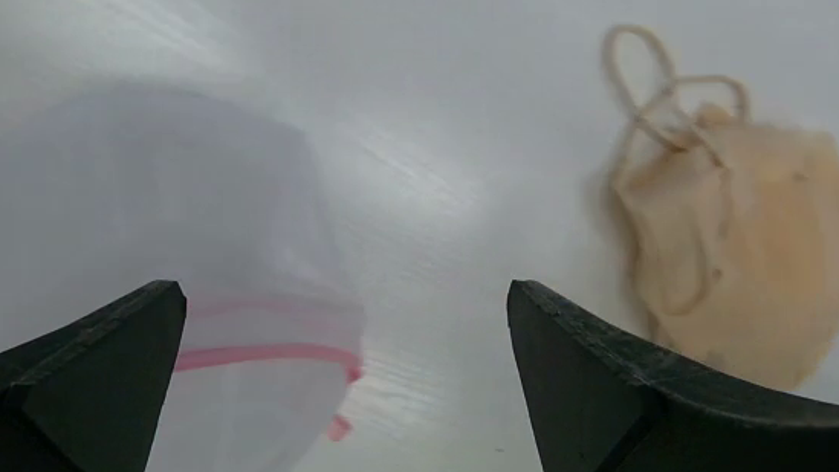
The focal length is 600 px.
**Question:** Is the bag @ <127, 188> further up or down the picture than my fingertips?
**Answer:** up

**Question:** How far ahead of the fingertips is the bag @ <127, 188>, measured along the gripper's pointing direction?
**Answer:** 9.2 cm

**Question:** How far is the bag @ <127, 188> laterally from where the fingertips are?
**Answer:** left 9.7 cm

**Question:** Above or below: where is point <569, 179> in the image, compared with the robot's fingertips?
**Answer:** above

